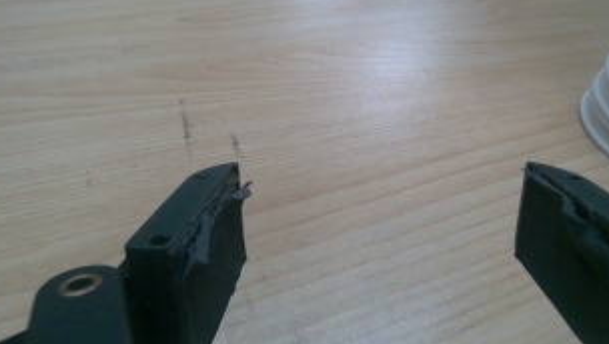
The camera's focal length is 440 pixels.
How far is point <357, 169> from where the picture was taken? That's 7.9 inches.
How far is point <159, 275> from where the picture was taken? That's 2.7 inches.
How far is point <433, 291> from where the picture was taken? That's 6.3 inches.
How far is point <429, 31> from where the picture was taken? That's 11.3 inches.
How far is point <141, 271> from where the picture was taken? That's 2.8 inches.
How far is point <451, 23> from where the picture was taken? That's 11.7 inches.
